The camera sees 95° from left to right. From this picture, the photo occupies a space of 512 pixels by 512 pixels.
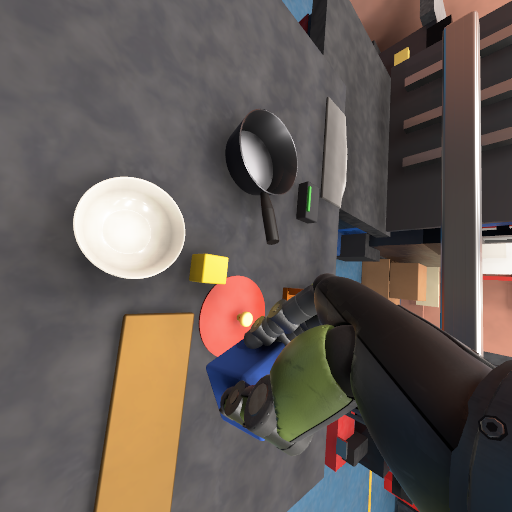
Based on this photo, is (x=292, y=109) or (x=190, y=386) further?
(x=292, y=109)

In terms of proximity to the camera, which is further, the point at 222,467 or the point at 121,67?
the point at 222,467

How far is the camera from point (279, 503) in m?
0.504

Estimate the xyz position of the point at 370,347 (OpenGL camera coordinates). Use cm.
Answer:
(3.5, -2.8, -7.0)

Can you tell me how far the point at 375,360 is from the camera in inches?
2.58

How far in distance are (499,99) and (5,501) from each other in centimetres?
146.6

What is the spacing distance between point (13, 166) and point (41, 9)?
18.3 centimetres

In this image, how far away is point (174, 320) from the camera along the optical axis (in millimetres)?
338

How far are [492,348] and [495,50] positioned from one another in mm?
3593

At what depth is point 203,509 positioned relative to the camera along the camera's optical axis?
0.381 m

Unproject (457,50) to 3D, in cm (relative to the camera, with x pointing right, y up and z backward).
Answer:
(43.9, 44.8, -50.3)

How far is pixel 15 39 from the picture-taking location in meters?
0.243

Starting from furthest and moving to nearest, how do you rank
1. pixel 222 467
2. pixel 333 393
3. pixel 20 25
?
1. pixel 222 467
2. pixel 20 25
3. pixel 333 393

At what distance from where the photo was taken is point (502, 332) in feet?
9.549

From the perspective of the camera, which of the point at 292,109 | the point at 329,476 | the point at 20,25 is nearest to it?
the point at 20,25

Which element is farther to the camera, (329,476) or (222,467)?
(329,476)

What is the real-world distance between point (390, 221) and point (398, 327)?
1101mm

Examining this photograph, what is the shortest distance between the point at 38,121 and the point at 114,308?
22.8cm

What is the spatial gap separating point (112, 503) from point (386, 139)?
143.2cm

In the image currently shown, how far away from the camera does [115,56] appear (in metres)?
0.305

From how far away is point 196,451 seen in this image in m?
0.374

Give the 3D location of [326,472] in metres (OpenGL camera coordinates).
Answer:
(0.694, -2.132, -2.271)

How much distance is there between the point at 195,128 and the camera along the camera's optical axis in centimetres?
38.2
